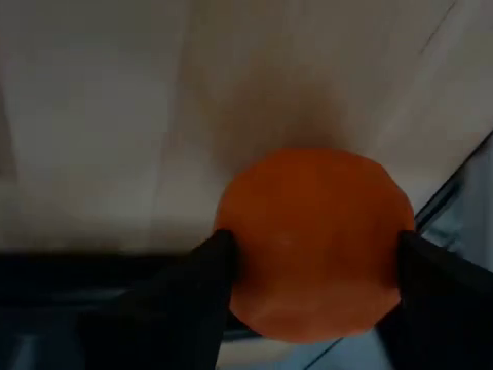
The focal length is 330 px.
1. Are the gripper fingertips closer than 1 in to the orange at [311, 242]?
Yes.
